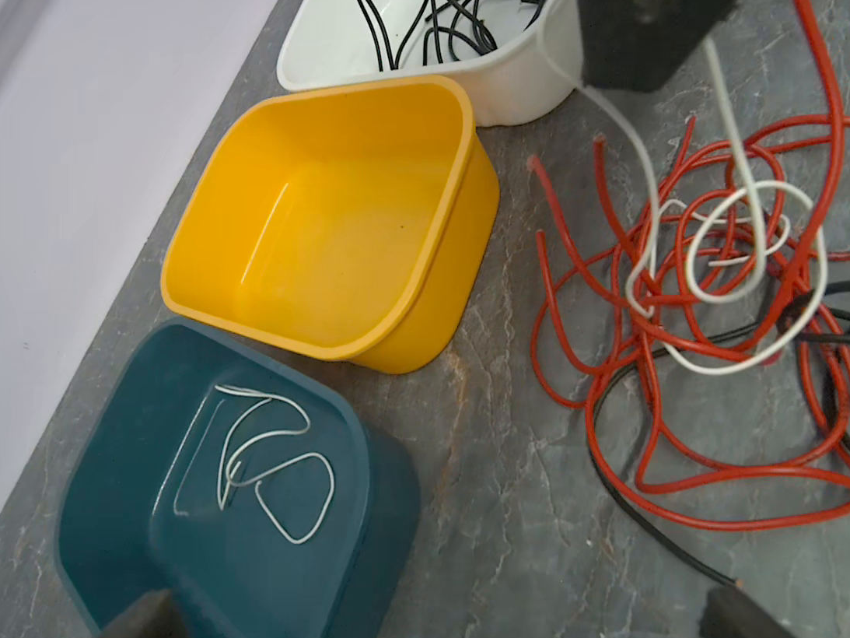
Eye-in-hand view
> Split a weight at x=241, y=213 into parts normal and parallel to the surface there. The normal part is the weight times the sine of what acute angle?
11 deg
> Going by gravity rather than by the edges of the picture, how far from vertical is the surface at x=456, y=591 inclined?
90 deg
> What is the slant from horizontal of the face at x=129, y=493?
80 deg
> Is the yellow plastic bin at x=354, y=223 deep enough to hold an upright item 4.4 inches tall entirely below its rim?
no
